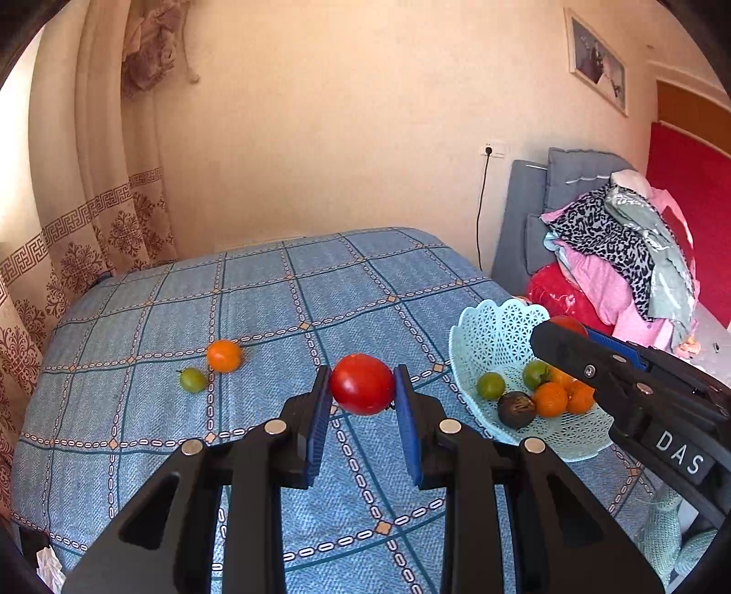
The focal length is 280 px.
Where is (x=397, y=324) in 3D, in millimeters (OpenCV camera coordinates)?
(45, 29, 363)

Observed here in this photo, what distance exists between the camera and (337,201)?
115.6 centimetres

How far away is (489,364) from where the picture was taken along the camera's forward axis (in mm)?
294

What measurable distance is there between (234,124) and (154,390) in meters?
1.010

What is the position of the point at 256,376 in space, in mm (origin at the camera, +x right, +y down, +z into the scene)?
(-119, 84, 292)

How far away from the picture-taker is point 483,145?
1173 mm

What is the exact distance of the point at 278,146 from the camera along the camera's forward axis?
37.37 inches

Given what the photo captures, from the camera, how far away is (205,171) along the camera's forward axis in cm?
90.2

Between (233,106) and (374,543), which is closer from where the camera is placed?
(374,543)

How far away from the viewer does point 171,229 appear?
96.9 centimetres

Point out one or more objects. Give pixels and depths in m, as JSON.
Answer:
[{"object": "blue checked bedspread", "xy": [274, 293], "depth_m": 0.416}, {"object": "red tomato", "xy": [362, 384], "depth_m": 0.106}, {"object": "pale blue lattice basket", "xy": [491, 329], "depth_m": 0.309}, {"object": "small green tomato", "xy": [192, 379], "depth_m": 0.254}, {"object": "orange fruit", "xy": [223, 355], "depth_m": 0.278}]

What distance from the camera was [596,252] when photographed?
3.098ft

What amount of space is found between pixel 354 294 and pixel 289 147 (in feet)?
2.812

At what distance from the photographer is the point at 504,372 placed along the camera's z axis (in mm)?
287

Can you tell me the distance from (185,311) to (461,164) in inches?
52.14

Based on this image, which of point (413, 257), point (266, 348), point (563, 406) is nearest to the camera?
point (563, 406)

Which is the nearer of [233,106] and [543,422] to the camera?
[543,422]

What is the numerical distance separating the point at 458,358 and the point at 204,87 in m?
1.195
